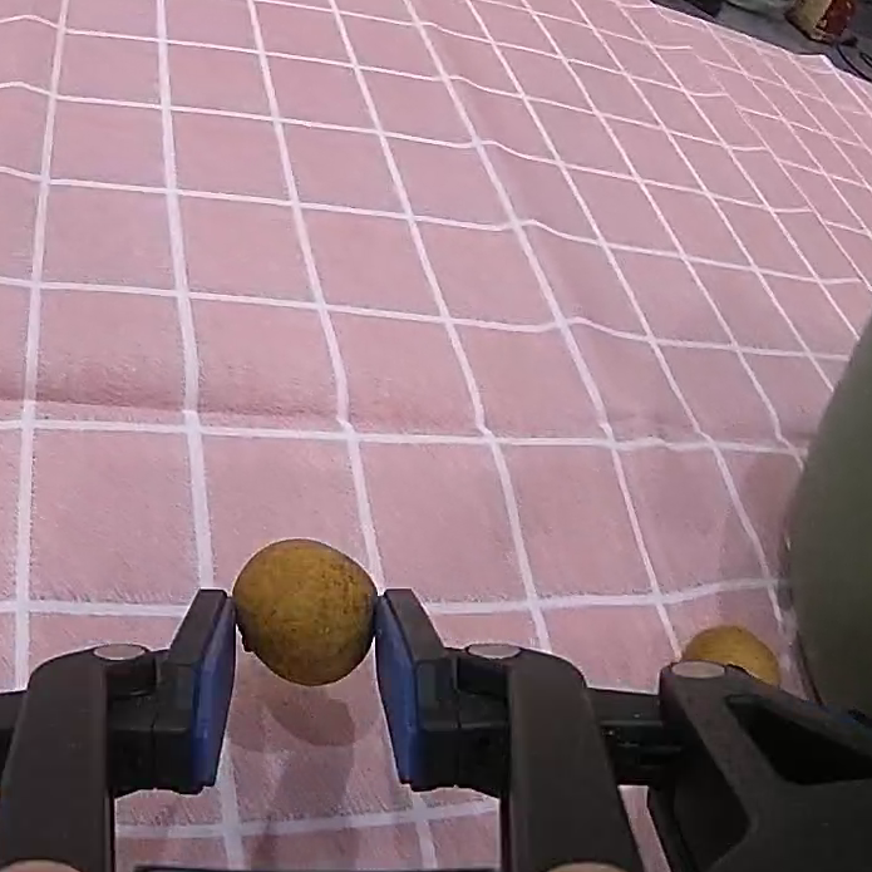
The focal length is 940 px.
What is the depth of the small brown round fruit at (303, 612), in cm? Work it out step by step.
Actual span ≈ 2.3 cm
Edges: (273, 673), (335, 548)
Span in pixels = √((335 − 273)² + (673 − 548)²) = 140 px
Depth = focal length × actual span ÷ span in pixels = 940 × 2.3 ÷ 140 = 15.4 cm
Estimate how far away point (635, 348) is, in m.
0.29
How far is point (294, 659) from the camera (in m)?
0.14
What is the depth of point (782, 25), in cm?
190.0
